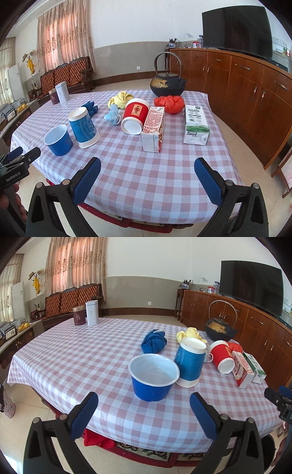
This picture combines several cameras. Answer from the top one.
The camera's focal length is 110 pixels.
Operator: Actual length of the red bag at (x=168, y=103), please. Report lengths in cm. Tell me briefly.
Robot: Roughly 9.5 cm.
